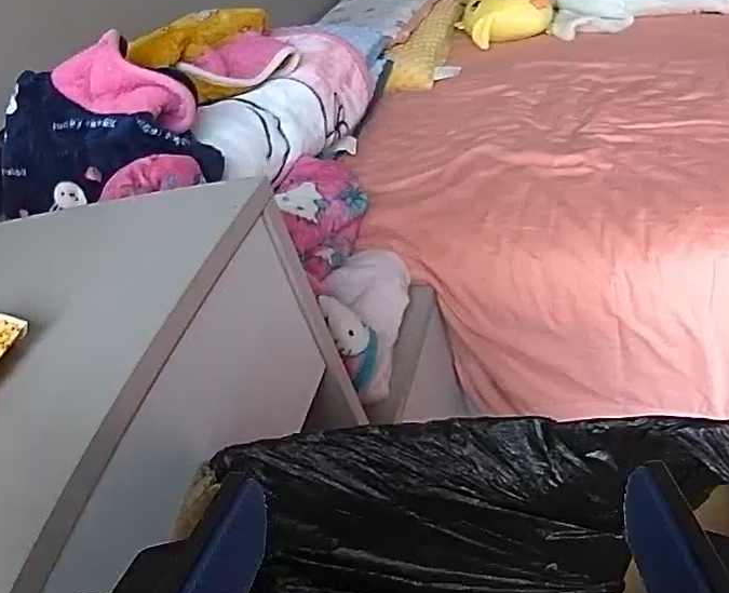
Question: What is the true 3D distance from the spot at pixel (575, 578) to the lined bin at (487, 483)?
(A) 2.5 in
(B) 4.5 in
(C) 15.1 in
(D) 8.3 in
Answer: B

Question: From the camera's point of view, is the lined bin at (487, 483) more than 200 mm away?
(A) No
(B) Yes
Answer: B

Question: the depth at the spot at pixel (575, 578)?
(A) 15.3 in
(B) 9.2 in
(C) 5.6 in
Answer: A

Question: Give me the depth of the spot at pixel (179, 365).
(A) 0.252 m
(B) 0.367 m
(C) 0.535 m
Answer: B

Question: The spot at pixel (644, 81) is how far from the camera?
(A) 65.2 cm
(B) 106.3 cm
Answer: B

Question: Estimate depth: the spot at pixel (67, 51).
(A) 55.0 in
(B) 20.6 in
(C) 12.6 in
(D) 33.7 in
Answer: D

